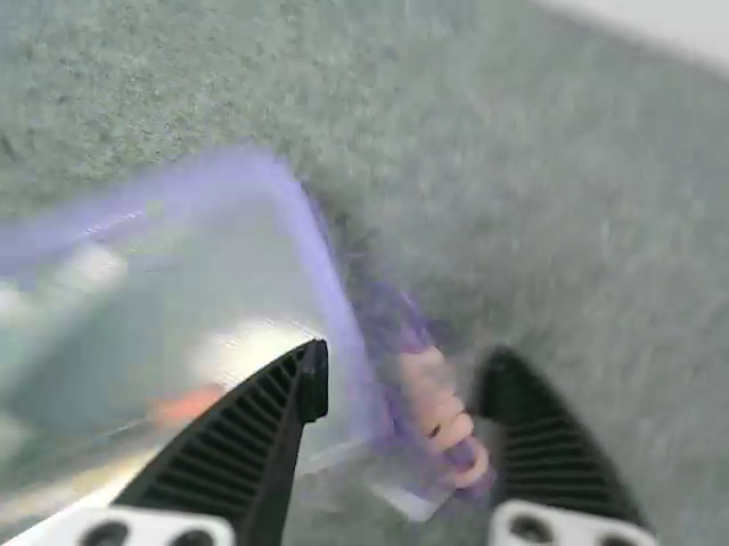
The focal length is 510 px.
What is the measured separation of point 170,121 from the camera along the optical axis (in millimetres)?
273

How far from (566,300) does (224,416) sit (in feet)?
0.774

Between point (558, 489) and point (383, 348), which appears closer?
point (558, 489)

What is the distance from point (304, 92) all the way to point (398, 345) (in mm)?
158

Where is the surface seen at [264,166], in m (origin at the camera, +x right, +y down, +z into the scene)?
(-0.060, -0.058, 0.277)

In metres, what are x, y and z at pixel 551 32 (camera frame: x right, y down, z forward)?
(0.126, -0.173, 0.369)

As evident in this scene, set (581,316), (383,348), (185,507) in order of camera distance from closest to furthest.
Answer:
1. (185,507)
2. (383,348)
3. (581,316)

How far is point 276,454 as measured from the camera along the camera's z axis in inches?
3.67

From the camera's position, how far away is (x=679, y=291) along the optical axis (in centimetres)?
31.2

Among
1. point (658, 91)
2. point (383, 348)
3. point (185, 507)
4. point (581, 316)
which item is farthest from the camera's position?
point (658, 91)

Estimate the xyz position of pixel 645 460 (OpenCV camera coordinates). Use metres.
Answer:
(0.140, 0.097, 0.267)

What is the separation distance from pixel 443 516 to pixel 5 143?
27.4 cm

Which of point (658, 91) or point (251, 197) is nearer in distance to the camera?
point (251, 197)

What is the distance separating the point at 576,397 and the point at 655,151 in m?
0.188

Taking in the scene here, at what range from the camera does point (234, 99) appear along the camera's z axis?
287mm

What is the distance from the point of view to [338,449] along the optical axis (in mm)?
235

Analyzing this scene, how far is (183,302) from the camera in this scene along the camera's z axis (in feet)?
0.794

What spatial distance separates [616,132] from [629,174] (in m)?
0.033

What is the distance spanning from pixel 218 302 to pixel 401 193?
117 mm

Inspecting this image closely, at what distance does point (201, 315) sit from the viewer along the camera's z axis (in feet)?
0.793

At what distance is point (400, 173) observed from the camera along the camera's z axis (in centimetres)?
29.6

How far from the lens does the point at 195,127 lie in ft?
0.903

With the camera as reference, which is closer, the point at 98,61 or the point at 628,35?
the point at 98,61
